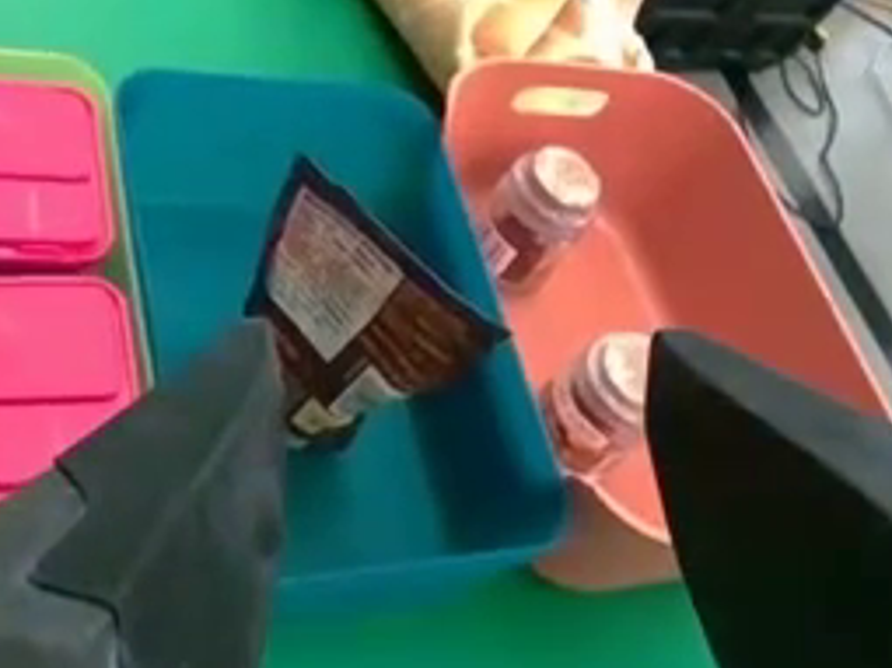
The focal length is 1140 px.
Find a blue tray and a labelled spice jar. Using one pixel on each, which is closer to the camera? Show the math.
Blue tray: pixel (421, 508), depth ~ 41.1 cm
Labelled spice jar: pixel (540, 211), depth ~ 45.7 cm
Comparison: 41.1 < 45.7
Closer to the camera: blue tray
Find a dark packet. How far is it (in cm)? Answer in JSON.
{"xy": [376, 330], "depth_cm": 36.2}
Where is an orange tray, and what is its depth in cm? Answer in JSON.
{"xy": [687, 260], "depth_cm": 50.6}
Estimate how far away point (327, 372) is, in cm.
37.6
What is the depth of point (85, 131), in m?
0.350
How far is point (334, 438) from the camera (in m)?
0.402
